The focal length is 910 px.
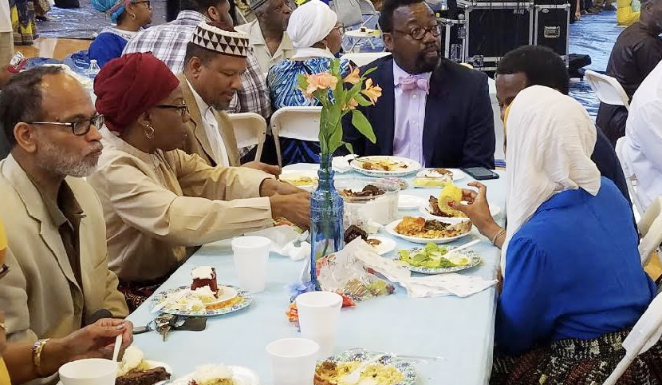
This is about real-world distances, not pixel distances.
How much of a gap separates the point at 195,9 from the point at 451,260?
344 cm

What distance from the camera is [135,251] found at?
2.93m

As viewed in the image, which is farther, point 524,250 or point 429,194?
point 429,194

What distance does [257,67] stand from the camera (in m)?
5.08

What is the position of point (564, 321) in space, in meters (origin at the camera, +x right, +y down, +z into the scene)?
(0.61, 0.34, 2.44)

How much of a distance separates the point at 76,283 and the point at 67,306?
6cm

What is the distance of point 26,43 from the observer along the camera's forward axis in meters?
11.8

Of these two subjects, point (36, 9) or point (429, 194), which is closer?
point (429, 194)

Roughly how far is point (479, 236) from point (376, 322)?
0.81 metres

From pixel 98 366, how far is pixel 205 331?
50 cm

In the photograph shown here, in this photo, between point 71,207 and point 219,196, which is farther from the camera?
point 219,196

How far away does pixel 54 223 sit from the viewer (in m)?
2.38

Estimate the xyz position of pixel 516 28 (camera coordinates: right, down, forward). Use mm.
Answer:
(1957, -1731, 9640)

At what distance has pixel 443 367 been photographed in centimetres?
197

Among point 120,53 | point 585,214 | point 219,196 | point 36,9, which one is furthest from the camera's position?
point 36,9

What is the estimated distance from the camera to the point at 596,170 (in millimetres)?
2408

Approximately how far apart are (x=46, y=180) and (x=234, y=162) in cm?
157

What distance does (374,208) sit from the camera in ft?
9.97

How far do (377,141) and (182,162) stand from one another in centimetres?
126

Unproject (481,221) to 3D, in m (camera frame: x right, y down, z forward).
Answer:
(0.47, 0.09, 2.89)

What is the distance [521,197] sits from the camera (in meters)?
2.49

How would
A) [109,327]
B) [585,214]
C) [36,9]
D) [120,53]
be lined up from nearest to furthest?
[109,327], [585,214], [120,53], [36,9]

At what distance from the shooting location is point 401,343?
211 cm
